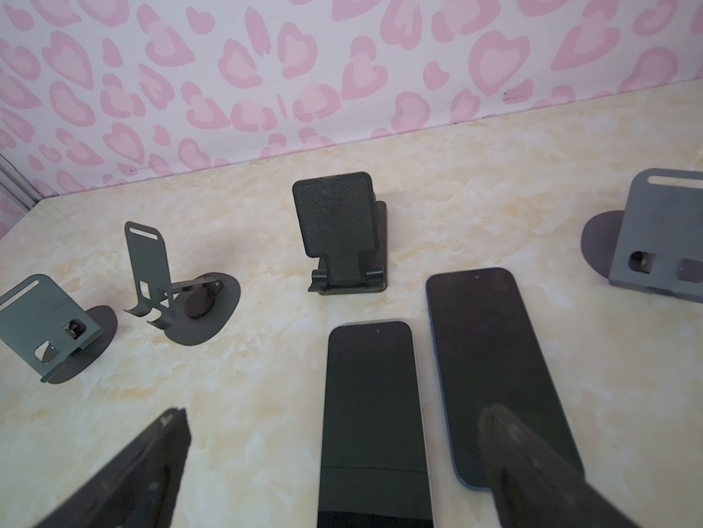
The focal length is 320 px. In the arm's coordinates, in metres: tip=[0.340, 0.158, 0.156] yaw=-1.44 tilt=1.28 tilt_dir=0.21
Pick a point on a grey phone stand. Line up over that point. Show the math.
Grey phone stand: pixel (195, 304)
Where the gripper would land: (392, 509)
Gap right in the picture ≈ -0.182 m
Gap up in the picture ≈ 0.171 m
Picture right, in the arm's axes = (cos(yaw), sin(yaw)) = (cos(-1.44), sin(-1.44)) = (0.130, -0.991)
Picture up, in the arm's axes = (-sin(yaw), cos(yaw)) = (0.991, 0.130)
Move = gap right × picture right + gap up × picture up = -0.182 × (0.130, -0.991) + 0.171 × (0.991, 0.130) = (0.146, 0.203) m
New position = tip + move = (0.340, 0.158) + (0.146, 0.203) = (0.486, 0.361) m
Length of the move = √(0.146² + 0.203²) = 0.250 m
Already lined up (within 0.02 m)? 0.250 ≥ 0.02, so no
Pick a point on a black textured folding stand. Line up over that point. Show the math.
Black textured folding stand: pixel (341, 214)
Where the gripper would land: (392, 509)
Gap right in the picture ≈ -0.007 m
Gap up in the picture ≈ 0.177 m
Picture right, in the arm's axes = (cos(yaw), sin(yaw)) = (cos(-1.44), sin(-1.44)) = (0.130, -0.991)
Picture up, in the arm's axes = (-sin(yaw), cos(yaw)) = (0.991, 0.130)
Move = gap right × picture right + gap up × picture up = -0.007 × (0.130, -0.991) + 0.177 × (0.991, 0.130) = (0.174, 0.030) m
New position = tip + move = (0.340, 0.158) + (0.174, 0.030) = (0.514, 0.188) m
Length of the move = √(0.174² + 0.030²) = 0.177 m
Already lined up (within 0.02 m)? 0.177 ≥ 0.02, so no
